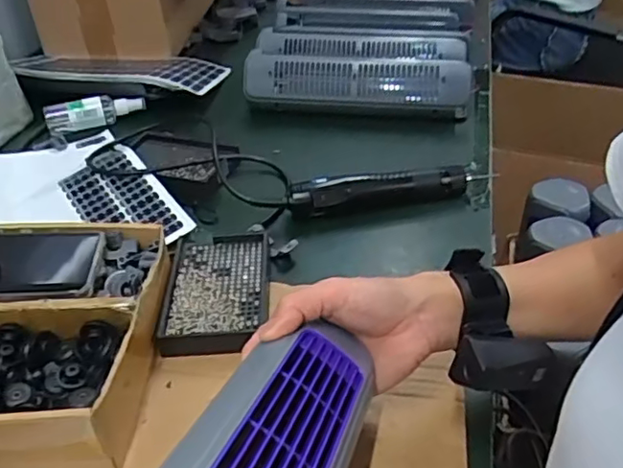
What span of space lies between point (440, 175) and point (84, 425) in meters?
0.437

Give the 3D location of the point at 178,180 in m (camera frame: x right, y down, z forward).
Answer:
(-0.152, -0.061, 0.685)

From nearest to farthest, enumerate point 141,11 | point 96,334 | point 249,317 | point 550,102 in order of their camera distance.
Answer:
point 96,334 → point 249,317 → point 141,11 → point 550,102

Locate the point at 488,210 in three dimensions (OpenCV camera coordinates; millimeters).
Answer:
(192, -25, 650)

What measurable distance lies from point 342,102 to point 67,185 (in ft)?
1.231

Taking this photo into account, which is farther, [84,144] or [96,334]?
[84,144]

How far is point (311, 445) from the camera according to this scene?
309mm

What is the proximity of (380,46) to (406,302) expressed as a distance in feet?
1.916

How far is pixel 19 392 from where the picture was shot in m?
0.433

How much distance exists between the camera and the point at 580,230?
741mm

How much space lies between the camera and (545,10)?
1509mm

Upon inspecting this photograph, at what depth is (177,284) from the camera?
0.545 metres

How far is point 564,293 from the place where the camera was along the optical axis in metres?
0.427

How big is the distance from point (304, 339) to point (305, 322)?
0.45 inches

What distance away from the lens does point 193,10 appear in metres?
1.162

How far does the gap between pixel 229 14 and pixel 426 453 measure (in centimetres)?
100.0

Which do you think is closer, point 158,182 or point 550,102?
point 158,182

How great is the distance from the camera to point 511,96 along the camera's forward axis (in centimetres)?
140.8

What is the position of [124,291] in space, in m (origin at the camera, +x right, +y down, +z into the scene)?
(-0.158, 0.048, 0.505)

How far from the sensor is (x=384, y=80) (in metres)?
0.817

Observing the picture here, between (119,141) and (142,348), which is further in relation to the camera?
(119,141)

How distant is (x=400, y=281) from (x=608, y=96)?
1236mm

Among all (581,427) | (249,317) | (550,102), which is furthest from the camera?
(550,102)
